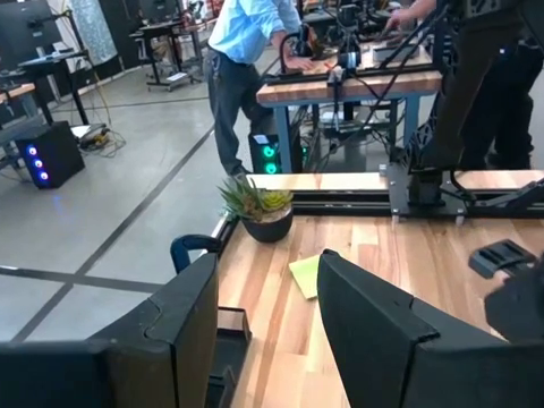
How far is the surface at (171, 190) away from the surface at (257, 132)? I'd say 1.005 m.
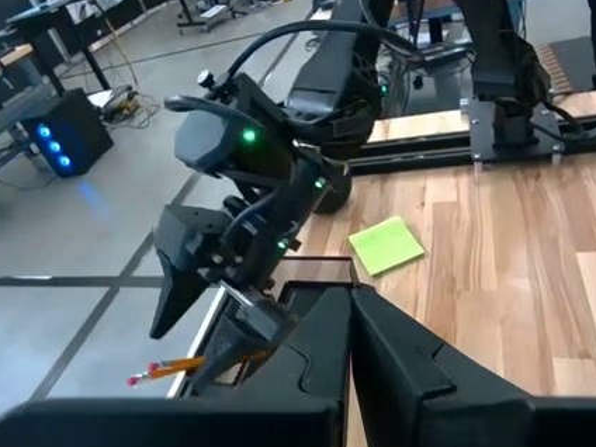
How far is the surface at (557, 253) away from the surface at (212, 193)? I'd say 2.247 m.
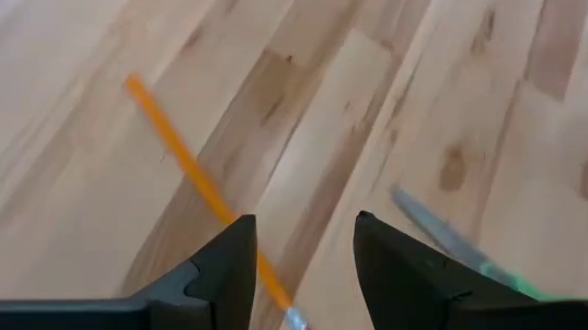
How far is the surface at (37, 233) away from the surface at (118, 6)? I'd say 0.138 m.
